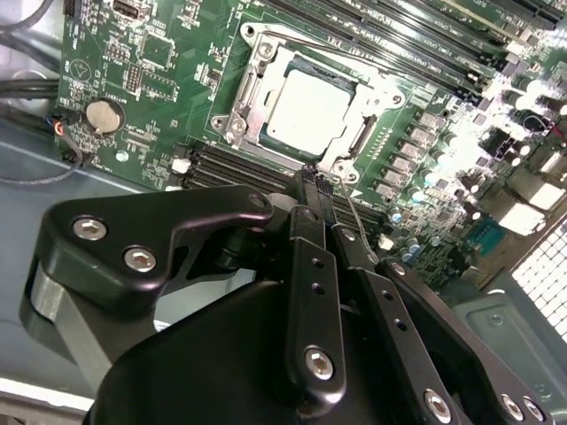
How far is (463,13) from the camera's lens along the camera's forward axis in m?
0.184

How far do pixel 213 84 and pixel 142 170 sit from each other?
78 mm

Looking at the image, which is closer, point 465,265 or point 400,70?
point 400,70

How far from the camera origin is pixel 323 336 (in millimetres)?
69

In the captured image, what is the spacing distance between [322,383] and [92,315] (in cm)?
4.5

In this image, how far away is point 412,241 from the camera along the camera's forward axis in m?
0.258

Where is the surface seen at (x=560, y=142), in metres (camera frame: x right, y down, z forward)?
(0.170, -0.041, 0.212)

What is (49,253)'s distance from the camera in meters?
0.067

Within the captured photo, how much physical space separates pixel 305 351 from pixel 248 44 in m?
0.179

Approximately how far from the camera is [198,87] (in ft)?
0.683

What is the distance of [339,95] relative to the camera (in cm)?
20.1

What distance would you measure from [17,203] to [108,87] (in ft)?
0.273

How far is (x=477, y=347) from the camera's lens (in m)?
0.092

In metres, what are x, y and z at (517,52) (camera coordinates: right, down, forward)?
(0.122, -0.082, 0.180)

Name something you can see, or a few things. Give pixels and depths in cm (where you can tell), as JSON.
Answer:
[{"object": "cpu cover", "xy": [258, 88], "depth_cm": 20.1}, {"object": "thin wire lever", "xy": [361, 229]}]

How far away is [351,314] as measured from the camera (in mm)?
92

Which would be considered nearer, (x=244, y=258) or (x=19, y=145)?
(x=244, y=258)

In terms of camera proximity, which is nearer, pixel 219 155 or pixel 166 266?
pixel 166 266
